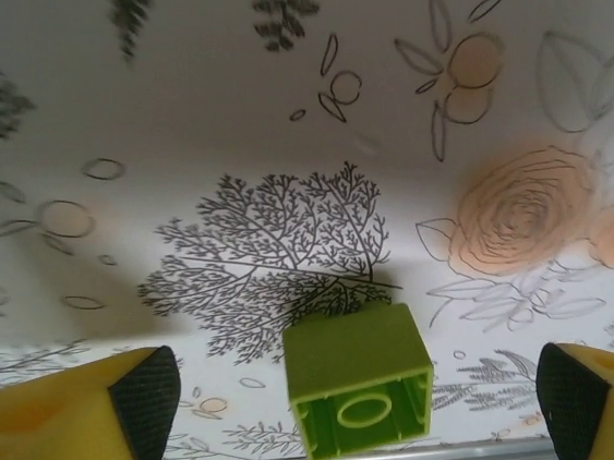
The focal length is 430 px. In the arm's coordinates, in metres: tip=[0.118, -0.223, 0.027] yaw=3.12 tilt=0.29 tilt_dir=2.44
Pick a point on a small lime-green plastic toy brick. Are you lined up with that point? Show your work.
Small lime-green plastic toy brick: pixel (359, 373)
Going straight down, the gripper lands at: (356, 365)
Gap right in the image ~ 0.000 m
Gap up in the image ~ 0.002 m
Image right, in the arm's axes = (cos(yaw), sin(yaw)) = (cos(3.12), sin(3.12)) = (-1.000, 0.022)
Image up, in the arm's axes = (-sin(yaw), cos(yaw)) = (-0.022, -1.000)
Move = gap right * image right + gap up * image up = 0.000 * (-1.000, 0.022) + 0.002 * (-0.022, -1.000) = (0.000, -0.002) m
Goal = tip + move = (0.118, -0.223) + (0.000, -0.002) = (0.118, -0.225) m
Length of the move = sqrt(0.000**2 + (-0.002)**2) = 0.002 m
Lined up (within 0.02 m)? 0.002 < 0.02, so yes
